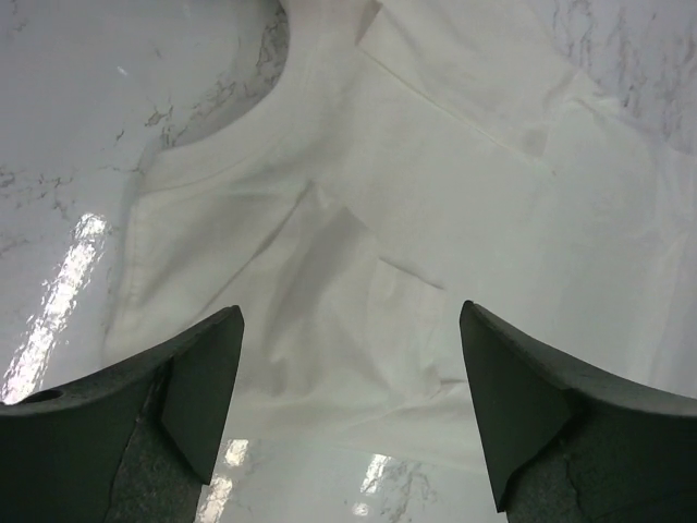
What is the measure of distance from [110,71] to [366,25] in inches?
6.76

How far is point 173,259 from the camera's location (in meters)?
0.259

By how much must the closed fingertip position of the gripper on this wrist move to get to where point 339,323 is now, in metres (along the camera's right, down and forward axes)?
(-0.009, 0.024, 0.156)

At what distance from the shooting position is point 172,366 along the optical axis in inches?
3.59

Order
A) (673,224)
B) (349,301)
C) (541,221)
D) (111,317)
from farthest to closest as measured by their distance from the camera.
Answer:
1. (673,224)
2. (541,221)
3. (349,301)
4. (111,317)

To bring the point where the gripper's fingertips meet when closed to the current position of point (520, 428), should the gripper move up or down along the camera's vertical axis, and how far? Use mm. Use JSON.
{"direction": "down", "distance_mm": 19}

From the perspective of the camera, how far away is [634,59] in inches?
16.78

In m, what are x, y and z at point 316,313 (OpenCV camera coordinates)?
(-0.027, 0.035, 0.298)

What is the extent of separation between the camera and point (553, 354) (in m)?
0.098

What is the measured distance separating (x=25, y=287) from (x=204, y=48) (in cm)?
17.1

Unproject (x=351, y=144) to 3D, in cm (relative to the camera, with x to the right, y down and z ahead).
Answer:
(-0.2, -8.4, 30.3)

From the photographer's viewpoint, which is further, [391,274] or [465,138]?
[465,138]

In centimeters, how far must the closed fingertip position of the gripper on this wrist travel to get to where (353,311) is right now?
16.2

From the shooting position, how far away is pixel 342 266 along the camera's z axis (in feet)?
1.000

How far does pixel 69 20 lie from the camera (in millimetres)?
231

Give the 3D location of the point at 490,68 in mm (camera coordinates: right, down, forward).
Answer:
(113, -162, 351)

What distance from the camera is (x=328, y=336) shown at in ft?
0.993

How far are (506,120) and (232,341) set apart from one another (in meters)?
0.317

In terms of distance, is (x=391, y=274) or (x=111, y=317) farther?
(x=391, y=274)

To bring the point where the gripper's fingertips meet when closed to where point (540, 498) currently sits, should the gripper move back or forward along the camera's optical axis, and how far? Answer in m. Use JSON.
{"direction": "back", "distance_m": 0.064}

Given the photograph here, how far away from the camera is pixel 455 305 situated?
0.348 meters

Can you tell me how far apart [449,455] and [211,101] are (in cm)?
32.3

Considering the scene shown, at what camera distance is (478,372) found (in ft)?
0.419

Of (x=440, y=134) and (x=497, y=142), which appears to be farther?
(x=497, y=142)

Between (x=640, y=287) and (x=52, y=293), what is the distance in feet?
1.699

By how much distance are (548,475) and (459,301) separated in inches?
10.72

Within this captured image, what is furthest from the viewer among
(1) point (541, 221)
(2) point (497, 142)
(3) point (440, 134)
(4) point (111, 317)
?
(1) point (541, 221)
